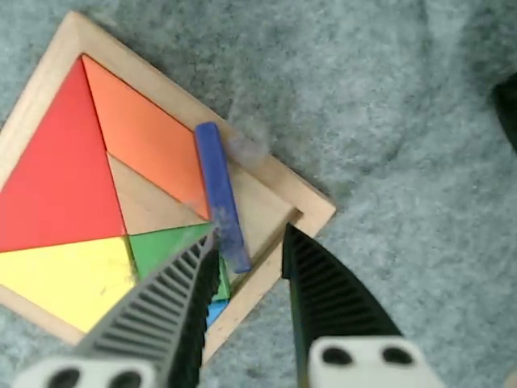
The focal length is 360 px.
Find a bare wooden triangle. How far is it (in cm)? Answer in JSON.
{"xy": [149, 206], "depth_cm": 14.6}
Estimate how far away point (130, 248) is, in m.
0.151
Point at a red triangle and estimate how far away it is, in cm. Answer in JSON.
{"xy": [52, 179], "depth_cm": 14.1}
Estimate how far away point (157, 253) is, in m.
0.151
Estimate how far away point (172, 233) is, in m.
0.149
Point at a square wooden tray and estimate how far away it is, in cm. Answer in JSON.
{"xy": [311, 212], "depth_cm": 14.7}
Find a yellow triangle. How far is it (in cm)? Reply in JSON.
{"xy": [69, 276], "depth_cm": 15.4}
